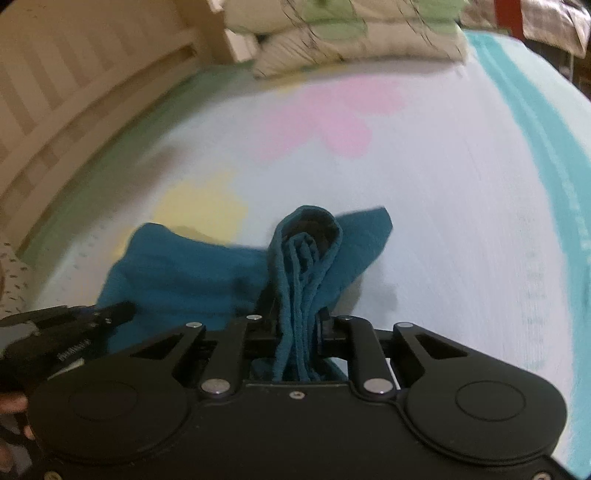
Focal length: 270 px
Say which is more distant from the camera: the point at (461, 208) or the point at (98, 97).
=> point at (98, 97)
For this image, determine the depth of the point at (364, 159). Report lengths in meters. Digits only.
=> 0.303
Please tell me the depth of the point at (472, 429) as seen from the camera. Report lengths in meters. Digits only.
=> 0.039
